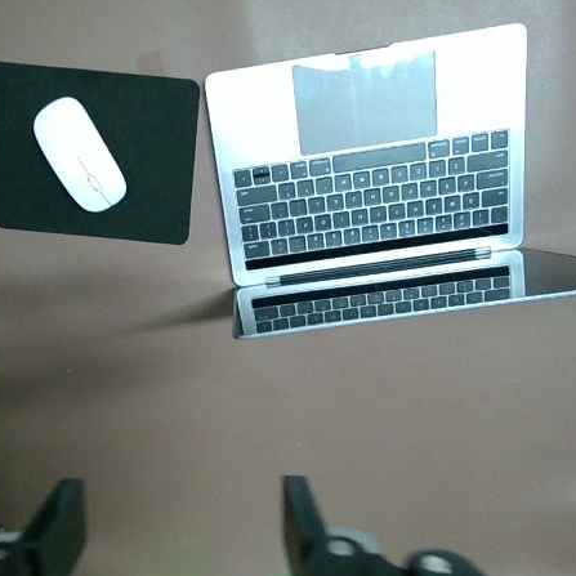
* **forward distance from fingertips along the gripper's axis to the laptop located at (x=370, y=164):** 347 millimetres.
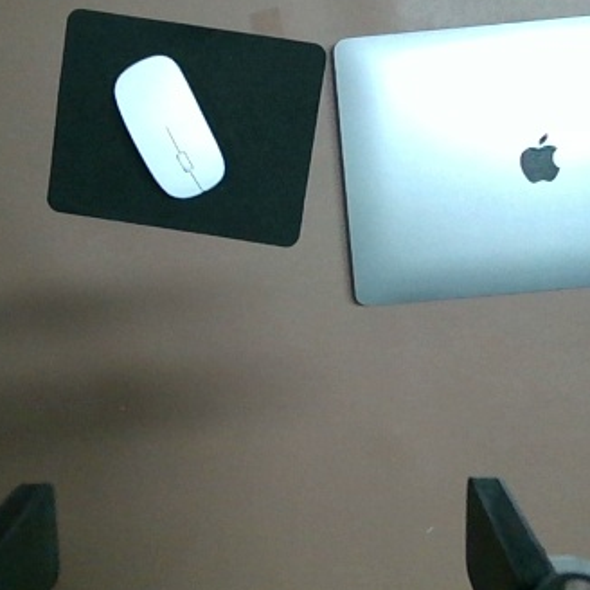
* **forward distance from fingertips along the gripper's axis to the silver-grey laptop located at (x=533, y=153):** 390 millimetres.
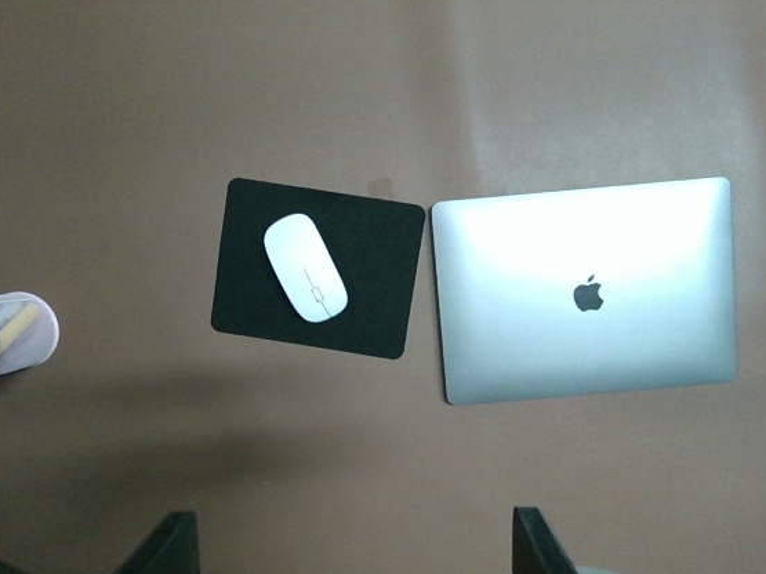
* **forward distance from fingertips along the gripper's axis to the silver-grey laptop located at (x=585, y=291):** 390 millimetres.
